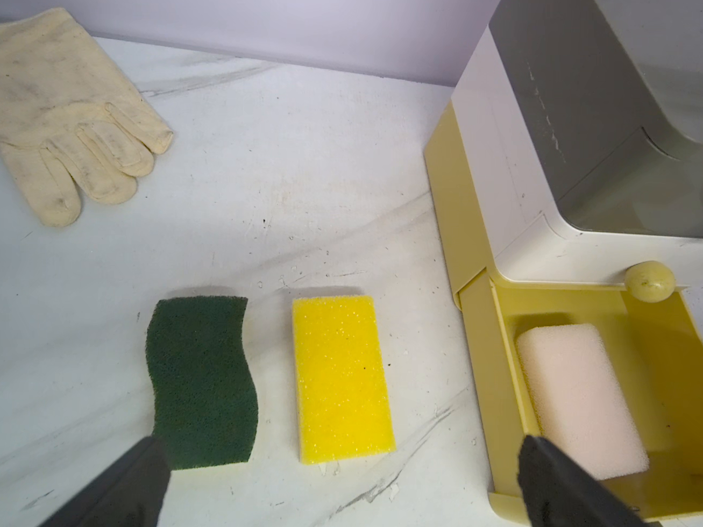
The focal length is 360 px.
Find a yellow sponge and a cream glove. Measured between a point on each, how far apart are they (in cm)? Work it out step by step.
Yellow sponge: at (343, 376), depth ≈ 28.1 cm
Cream glove: at (46, 101), depth ≈ 34.8 cm
Difference in the image plane ≈ 36.3 cm
Depth difference = 34.8 - 28.1 = 6.7 cm
Straight-line distance = √(difference in the image plane² + depth difference²) = √(36.3² + 6.7²) = 36.9 cm
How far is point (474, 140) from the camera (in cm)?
32.4
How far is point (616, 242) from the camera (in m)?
0.24
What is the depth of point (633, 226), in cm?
22.3
